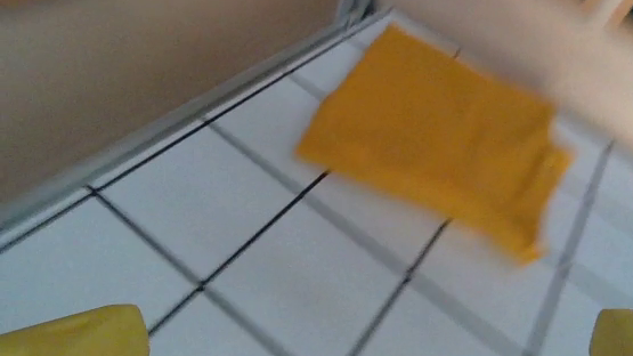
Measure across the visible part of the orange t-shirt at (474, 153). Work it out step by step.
Actual size ≈ 21.9 cm
Edge pixels: (338, 87), (555, 192)
Size in pixels = √((555 − 338)² + (192 − 87)²) = 241 px
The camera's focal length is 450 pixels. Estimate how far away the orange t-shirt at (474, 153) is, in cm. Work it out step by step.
Distance = focal length × actual size / size in pixels = 450 × 21.9 / 241 = 40.9 cm
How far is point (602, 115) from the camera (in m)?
0.502
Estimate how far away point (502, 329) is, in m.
0.320
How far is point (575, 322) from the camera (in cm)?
34.0
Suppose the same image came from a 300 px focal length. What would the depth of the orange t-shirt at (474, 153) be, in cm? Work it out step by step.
Distance = focal length × actual size / size in pixels = 300 × 21.9 / 241 = 27.3 cm
